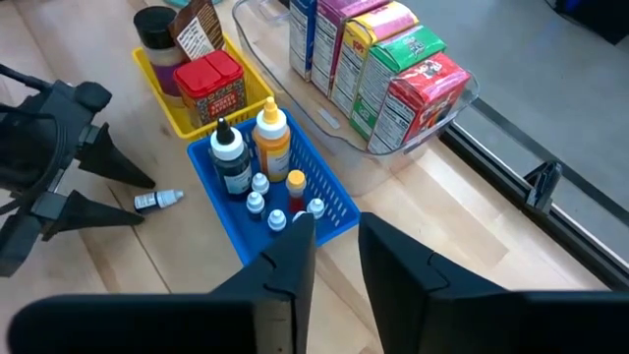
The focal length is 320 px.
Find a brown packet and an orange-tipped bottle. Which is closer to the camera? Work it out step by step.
Brown packet: pixel (195, 29), depth: about 34.2 cm
Orange-tipped bottle: pixel (271, 131), depth: about 28.6 cm
Comparison: 28.6 < 34.2
Closer to the camera: orange-tipped bottle
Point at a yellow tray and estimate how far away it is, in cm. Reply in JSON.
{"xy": [258, 91], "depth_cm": 37.8}
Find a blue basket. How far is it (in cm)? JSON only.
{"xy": [250, 234], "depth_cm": 33.5}
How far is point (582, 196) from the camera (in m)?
1.477
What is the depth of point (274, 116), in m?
0.282
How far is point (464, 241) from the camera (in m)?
0.352
